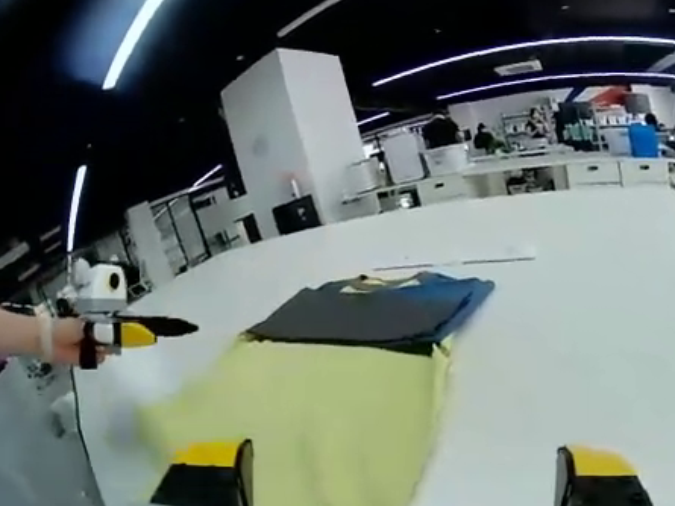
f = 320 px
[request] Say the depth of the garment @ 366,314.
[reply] 390 millimetres
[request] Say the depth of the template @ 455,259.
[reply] 504 millimetres
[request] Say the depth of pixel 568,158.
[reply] 1883 millimetres
